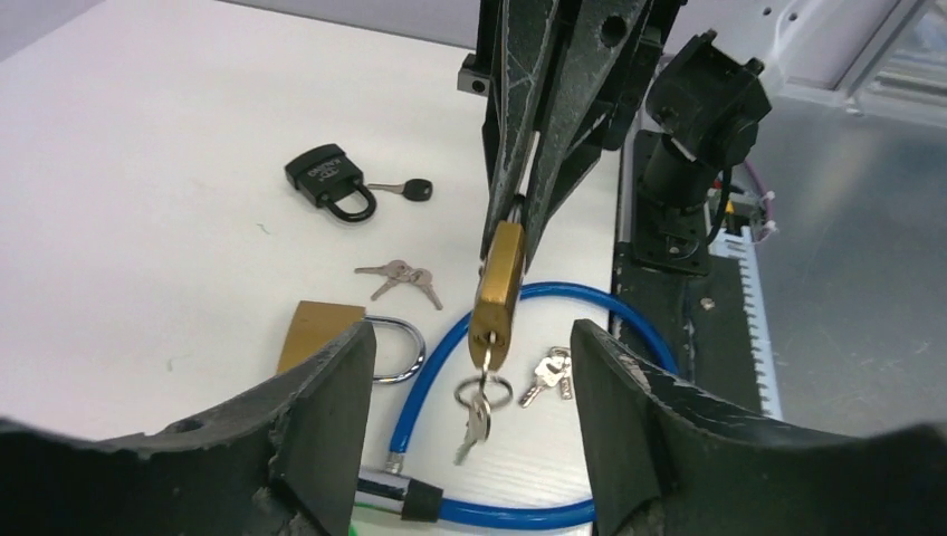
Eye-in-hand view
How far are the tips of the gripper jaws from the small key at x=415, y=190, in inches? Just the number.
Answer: 13.0
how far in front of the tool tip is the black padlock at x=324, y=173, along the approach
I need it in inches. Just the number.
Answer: 10.4
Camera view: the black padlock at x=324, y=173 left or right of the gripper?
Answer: left
